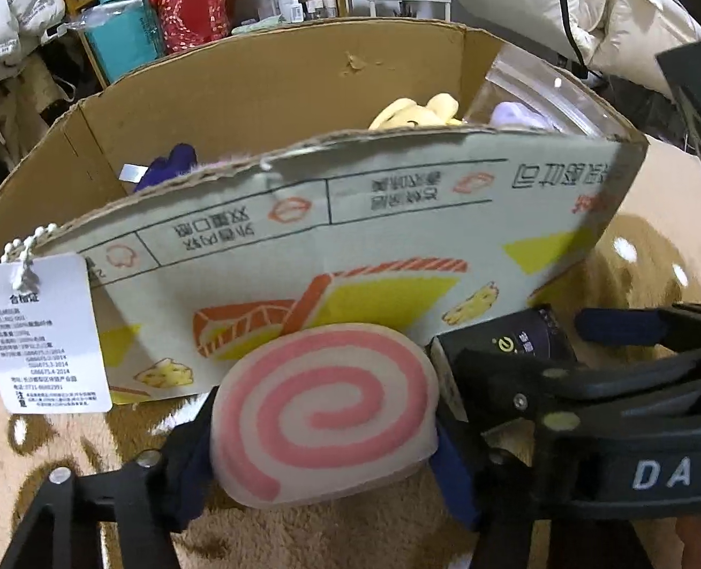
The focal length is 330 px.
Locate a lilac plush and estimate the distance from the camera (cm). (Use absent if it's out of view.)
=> (515, 115), 9.9 centimeters
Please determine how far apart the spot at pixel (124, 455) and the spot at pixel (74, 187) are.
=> Approximately 14.1 centimeters
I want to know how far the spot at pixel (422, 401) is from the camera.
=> Approximately 9.2 centimeters
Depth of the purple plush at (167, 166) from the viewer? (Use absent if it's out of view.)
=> Approximately 13.8 centimeters
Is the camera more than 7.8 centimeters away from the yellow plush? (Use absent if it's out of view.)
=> Yep
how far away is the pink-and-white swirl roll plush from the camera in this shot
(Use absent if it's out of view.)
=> Approximately 8.7 centimeters
